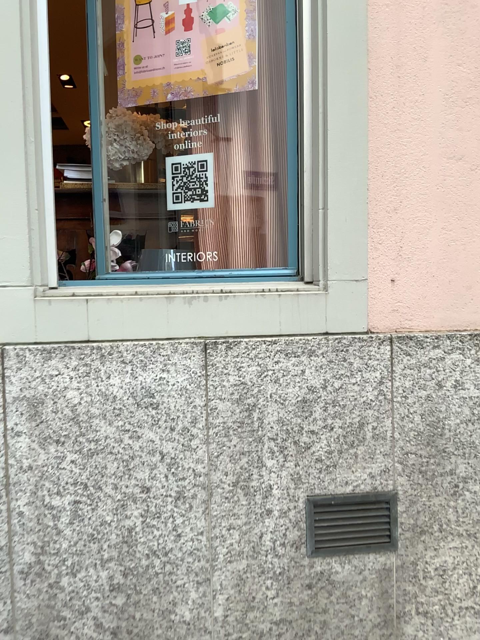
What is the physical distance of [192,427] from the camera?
1.72m

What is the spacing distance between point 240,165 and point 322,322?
822 mm

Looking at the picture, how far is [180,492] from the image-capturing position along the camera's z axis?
1721 millimetres

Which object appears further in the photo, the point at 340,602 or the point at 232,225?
the point at 232,225

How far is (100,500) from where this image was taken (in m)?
1.69

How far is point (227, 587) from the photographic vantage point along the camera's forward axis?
1.75 metres

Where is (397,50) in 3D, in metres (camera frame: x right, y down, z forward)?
(0.52, -0.86, 1.75)

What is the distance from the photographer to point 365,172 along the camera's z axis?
1763 mm

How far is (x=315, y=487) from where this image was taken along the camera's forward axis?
177 centimetres

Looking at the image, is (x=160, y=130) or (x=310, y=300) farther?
(x=160, y=130)

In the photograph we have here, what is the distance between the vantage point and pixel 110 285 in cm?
175

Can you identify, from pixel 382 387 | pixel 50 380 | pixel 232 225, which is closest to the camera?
pixel 50 380

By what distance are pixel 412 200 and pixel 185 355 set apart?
92cm

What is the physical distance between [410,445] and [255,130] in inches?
54.4

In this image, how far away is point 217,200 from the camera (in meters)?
2.22

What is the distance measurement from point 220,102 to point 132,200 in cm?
58

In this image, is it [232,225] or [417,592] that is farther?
[232,225]

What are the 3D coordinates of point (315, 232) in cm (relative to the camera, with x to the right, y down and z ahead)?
(26, -27, 179)

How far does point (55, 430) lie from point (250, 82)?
4.75ft

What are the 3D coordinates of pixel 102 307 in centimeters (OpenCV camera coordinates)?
(-44, -2, 170)

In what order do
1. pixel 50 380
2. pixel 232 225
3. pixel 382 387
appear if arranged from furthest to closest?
pixel 232 225 → pixel 382 387 → pixel 50 380

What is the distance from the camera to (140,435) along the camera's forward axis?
170 cm

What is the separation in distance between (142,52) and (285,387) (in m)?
1.46
